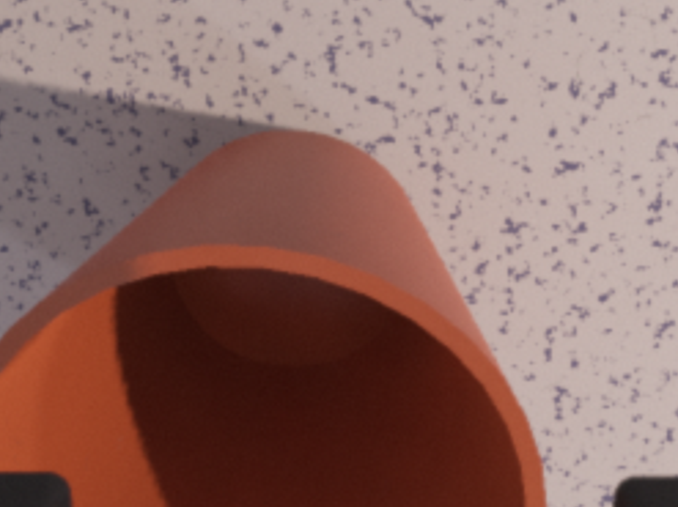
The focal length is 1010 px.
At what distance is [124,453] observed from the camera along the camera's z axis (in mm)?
196

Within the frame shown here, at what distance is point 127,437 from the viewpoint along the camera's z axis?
19.9cm

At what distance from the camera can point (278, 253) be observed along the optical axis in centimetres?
13.1

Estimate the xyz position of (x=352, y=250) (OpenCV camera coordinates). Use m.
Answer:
(0.002, 0.000, 0.139)

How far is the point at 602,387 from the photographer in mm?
249

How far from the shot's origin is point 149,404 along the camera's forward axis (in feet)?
0.689

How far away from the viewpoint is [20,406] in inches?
6.35

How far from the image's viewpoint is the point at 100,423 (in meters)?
0.192

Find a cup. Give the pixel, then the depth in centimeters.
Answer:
(273, 448), 22.0 centimeters

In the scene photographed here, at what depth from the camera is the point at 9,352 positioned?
138 mm
